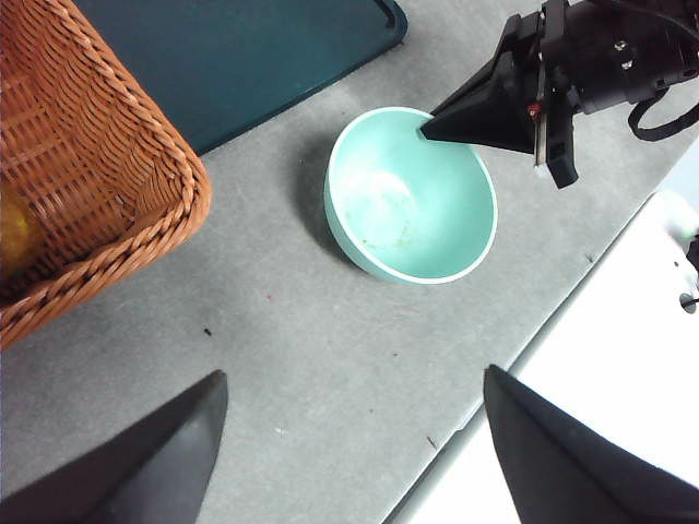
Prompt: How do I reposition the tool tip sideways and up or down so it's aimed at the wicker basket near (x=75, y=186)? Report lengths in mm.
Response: Left: 162 millimetres and up: 12 millimetres

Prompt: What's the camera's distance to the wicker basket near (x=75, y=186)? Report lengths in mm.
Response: Approx. 285 millimetres

